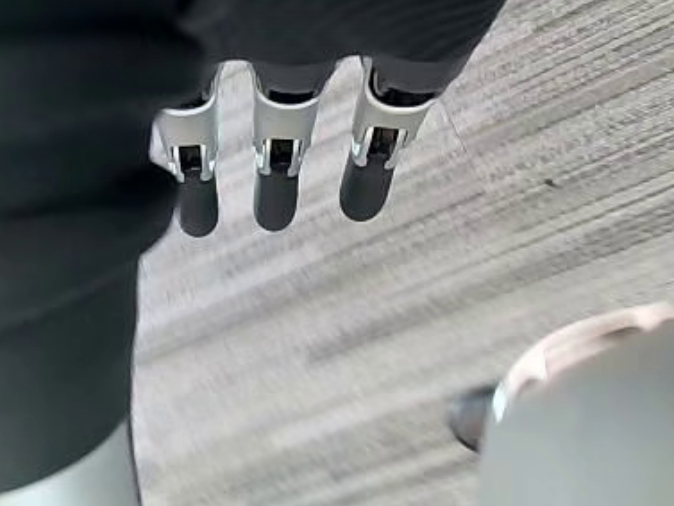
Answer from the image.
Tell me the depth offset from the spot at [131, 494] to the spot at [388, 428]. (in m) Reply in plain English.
0.515 m, approximately.
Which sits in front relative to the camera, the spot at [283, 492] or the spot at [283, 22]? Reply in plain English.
The spot at [283, 22] is closest.
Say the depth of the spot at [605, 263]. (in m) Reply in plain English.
It's roughly 0.578 m from the lens.
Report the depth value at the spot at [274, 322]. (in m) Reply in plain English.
Depth: 0.618 m.
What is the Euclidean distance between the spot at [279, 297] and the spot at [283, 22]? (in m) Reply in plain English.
The distance is about 0.554 m.
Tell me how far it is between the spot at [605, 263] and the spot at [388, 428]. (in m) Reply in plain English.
About 0.266 m, straight-line.
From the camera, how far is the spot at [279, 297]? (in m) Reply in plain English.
0.622 m, roughly.
